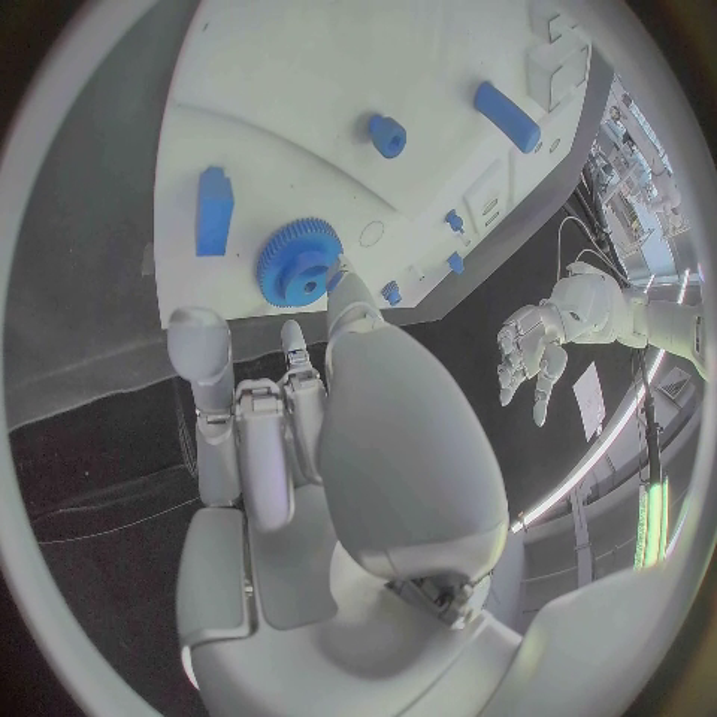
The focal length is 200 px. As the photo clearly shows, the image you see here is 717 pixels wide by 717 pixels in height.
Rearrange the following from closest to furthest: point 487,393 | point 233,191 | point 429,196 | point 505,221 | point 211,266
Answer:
1. point 233,191
2. point 211,266
3. point 429,196
4. point 505,221
5. point 487,393

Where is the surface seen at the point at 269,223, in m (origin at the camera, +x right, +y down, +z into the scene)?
(-0.047, -0.062, 0.100)

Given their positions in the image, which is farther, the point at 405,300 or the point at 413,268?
the point at 405,300

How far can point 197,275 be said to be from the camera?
9.6cm

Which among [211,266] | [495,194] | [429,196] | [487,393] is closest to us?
[211,266]

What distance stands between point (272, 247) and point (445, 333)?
100.3 centimetres

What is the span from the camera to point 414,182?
11.0 centimetres

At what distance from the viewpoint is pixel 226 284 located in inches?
4.56

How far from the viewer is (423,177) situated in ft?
0.354

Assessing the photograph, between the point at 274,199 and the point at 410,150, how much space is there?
0.078m

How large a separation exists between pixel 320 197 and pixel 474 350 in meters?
1.017

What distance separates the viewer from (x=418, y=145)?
0.283ft

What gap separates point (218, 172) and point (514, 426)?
1.199 metres

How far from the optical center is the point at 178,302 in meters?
0.101

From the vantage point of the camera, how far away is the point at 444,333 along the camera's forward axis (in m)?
0.962

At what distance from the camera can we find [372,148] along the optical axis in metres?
0.080

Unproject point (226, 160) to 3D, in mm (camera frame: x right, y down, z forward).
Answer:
(-54, -68, 60)

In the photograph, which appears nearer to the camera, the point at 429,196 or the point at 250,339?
the point at 429,196

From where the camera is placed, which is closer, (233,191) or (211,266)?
(233,191)

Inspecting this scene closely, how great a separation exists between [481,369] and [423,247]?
0.889 m

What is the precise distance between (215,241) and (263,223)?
0.041 meters

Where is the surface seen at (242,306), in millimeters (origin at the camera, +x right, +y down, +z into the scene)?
(-86, -32, 143)

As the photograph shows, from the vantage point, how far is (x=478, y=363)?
35.03 inches
